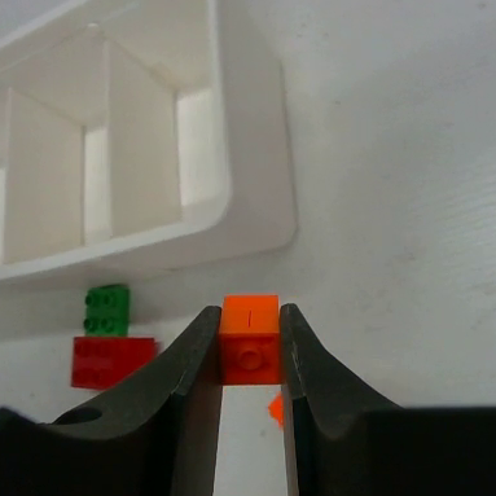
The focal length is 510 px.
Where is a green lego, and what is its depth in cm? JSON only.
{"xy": [108, 303], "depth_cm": 33.8}
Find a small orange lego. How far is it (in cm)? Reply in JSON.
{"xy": [249, 326], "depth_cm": 13.3}
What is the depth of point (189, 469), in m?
0.097
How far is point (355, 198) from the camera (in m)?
0.276
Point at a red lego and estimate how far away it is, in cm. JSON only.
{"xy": [105, 361], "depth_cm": 30.7}
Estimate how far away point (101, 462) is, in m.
0.049
